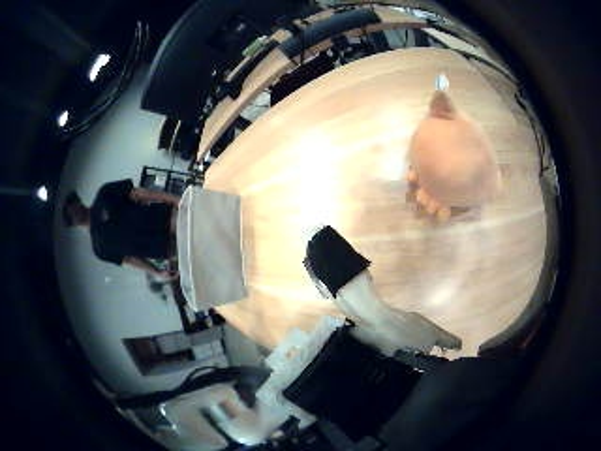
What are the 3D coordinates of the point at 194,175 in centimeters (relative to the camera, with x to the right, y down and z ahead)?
(-190.5, -82.0, 208.9)

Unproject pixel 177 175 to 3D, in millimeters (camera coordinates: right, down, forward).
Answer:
(-2333, -866, 2054)

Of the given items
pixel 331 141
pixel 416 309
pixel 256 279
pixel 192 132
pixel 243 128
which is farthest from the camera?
pixel 192 132

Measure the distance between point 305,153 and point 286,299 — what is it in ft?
1.081

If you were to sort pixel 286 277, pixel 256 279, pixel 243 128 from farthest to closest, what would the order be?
pixel 243 128
pixel 256 279
pixel 286 277

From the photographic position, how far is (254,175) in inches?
15.39

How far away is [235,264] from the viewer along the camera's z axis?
1.231 feet

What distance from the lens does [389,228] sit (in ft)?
0.610

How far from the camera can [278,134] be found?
341 mm

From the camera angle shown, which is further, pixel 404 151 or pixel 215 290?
pixel 215 290

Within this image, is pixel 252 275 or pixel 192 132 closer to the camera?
pixel 252 275

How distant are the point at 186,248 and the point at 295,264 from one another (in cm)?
44.4

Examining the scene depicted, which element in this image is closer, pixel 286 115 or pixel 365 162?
pixel 365 162

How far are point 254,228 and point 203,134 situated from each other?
0.795 m

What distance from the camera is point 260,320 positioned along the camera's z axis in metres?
0.353

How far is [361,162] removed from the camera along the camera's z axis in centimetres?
21.5

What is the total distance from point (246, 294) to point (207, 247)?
18.8cm

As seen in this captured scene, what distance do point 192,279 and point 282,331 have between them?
25.8 cm

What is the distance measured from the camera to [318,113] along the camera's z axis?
0.882ft

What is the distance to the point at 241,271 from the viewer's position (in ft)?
1.262

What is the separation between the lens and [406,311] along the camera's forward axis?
15.5 cm

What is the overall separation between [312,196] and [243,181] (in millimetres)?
274

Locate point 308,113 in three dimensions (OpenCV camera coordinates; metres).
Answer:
(0.020, -0.257, 0.285)
